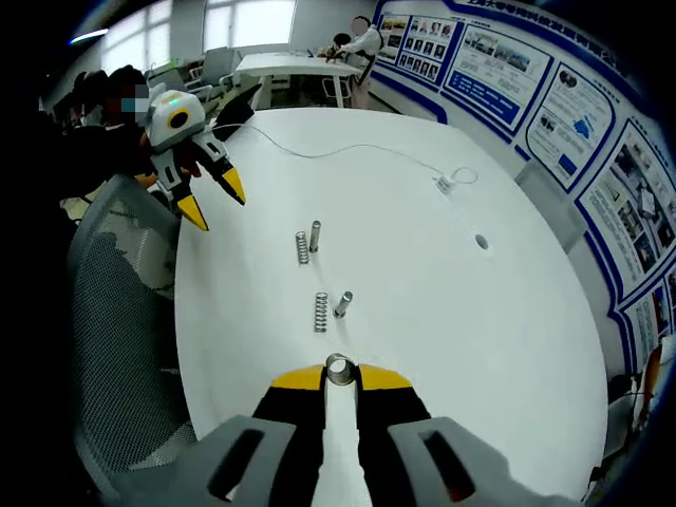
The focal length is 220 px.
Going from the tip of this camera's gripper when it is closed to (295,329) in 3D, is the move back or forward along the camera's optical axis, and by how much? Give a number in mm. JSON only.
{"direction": "forward", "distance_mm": 144}

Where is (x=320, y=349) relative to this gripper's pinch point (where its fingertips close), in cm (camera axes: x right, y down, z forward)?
(-3.0, 4.7, 13.6)

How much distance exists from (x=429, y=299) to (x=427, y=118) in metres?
3.015

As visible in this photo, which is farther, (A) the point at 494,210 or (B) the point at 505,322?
(A) the point at 494,210

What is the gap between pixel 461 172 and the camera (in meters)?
0.598

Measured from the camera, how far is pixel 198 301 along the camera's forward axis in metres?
0.259

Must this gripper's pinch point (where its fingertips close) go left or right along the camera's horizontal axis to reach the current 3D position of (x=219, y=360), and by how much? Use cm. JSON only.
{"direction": "left", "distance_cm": 15.5}

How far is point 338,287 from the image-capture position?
0.312 meters

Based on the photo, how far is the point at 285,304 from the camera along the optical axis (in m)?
0.284

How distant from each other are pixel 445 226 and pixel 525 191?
70.7cm

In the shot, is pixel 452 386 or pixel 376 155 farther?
pixel 376 155

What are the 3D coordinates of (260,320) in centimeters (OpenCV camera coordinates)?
(-10.4, 7.5, 26.6)

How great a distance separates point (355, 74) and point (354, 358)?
2589mm

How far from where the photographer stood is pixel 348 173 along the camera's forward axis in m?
0.461

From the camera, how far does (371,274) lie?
1.094ft

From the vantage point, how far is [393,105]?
114.06 inches

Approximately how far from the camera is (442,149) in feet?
2.180

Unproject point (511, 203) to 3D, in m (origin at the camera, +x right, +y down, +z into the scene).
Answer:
(0.591, -0.203, 0.593)

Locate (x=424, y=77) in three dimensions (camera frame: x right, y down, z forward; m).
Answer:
(1.107, -2.483, 2.091)

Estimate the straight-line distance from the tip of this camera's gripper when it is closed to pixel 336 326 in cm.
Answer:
15.8

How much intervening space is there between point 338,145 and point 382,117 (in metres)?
0.358

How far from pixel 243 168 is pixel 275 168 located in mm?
72

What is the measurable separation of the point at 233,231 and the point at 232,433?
334 mm

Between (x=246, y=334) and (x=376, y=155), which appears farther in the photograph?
(x=376, y=155)

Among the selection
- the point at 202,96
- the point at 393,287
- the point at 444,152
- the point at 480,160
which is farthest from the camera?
the point at 202,96

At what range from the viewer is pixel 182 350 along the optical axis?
0.219m

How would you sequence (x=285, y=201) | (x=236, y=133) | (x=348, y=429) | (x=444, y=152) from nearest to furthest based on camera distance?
1. (x=348, y=429)
2. (x=285, y=201)
3. (x=236, y=133)
4. (x=444, y=152)
